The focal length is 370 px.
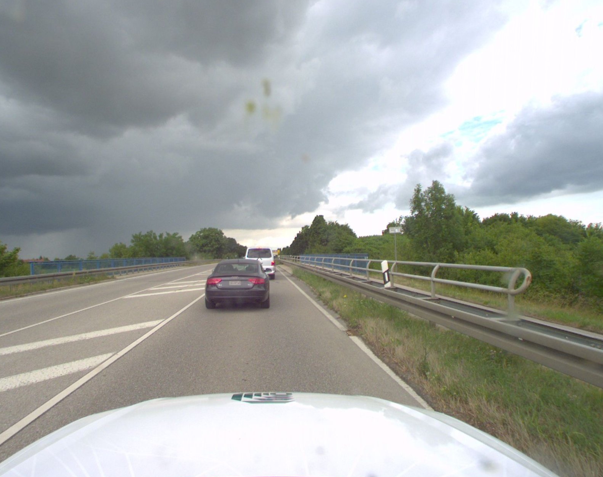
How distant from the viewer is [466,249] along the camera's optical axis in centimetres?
1757

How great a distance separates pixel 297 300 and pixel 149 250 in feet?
138

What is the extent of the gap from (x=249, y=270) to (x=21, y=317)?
19.5 feet

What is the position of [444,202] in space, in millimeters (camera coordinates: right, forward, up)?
(6470, 18377, 1628)

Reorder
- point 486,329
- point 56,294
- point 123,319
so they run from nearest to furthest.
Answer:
point 486,329 → point 123,319 → point 56,294

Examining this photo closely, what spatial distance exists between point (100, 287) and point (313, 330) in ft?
48.0

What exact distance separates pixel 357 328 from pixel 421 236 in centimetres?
1210

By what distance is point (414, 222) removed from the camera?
19921mm

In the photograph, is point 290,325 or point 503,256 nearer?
point 290,325

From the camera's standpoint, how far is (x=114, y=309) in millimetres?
9953

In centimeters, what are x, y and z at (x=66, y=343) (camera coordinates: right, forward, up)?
(-418, 602, -182)

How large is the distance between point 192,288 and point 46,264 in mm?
8454

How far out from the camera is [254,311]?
9832mm

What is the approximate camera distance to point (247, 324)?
8.00 m

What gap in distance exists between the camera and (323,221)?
60.3 meters

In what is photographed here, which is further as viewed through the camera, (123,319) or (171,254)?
(171,254)

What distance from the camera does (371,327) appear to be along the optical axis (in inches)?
267

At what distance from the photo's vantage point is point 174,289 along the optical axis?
52.6 ft

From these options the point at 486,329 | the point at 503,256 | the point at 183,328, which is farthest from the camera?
the point at 503,256

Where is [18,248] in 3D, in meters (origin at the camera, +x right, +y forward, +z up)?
(-15.08, 17.97, -0.50)

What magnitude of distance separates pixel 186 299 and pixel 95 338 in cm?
590

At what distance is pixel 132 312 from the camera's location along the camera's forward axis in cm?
948

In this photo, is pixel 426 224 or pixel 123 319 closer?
pixel 123 319
